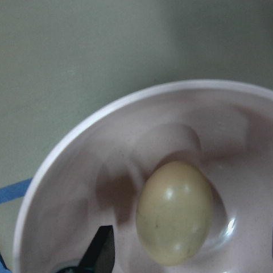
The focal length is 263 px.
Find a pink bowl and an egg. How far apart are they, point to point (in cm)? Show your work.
Pink bowl: at (260, 142), depth ≈ 16.2 cm
Egg: at (174, 211), depth ≈ 13.9 cm
Gap across the image ≈ 6.5 cm
Depth gap = 16.2 - 13.9 = 2.3 cm
Total distance = √(gap across the image² + depth gap²) = √(6.5² + 2.3²) = 6.9 cm
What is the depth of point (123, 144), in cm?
16.0
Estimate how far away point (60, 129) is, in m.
0.168
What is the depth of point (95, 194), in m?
0.158
